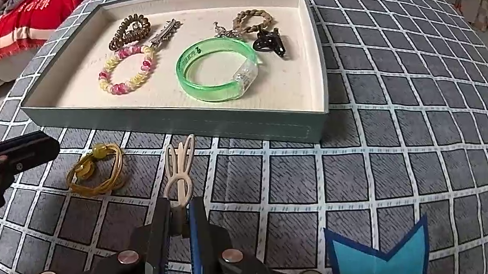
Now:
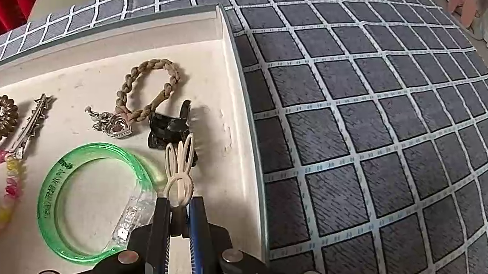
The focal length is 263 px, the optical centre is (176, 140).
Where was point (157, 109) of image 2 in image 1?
[260, 29]
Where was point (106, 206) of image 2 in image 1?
[224, 73]
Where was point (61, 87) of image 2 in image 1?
[186, 18]
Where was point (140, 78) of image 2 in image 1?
[245, 18]
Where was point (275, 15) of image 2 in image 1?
[332, 1]
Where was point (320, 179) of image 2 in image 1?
[355, 77]
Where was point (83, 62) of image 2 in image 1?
[202, 7]
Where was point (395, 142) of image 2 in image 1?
[405, 73]
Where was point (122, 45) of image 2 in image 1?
[233, 0]
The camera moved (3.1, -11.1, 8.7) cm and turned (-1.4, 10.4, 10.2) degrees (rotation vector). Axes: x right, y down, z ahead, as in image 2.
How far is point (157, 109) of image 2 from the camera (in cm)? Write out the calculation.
Same point in image 1: (260, 29)
Lens distortion: too large to triangulate
Depth: about 18.0 cm
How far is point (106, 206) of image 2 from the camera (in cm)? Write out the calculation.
Same point in image 1: (224, 73)
Lens distortion: small
Without the rotation = (224, 73) rotated by (1.4, -10.4, -10.2) degrees = (163, 64)
Shift in y = 64 - 206 = -142 px
Pixels from centre = 64 - 140 = -76 px
Depth = (focal length * move down - pixels from centre * move ahead) / shift = (263 * (-11.1) - (-76) * 8.7) / (-142) = (-2919.3 - (-661.2)) / (-142) = -2258.1 / (-142) = 15.9 cm
